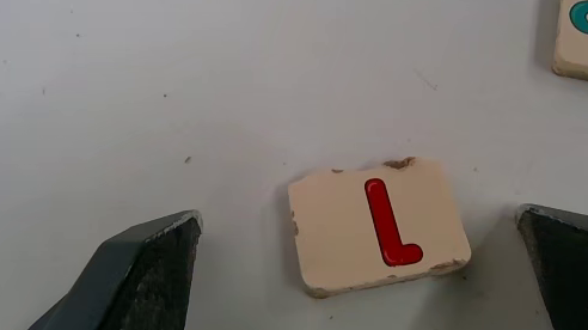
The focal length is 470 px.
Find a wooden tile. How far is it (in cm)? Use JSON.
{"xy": [379, 226], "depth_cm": 10.0}
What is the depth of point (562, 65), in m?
0.12
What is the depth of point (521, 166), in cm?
10.8
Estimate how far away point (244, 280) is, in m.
0.10
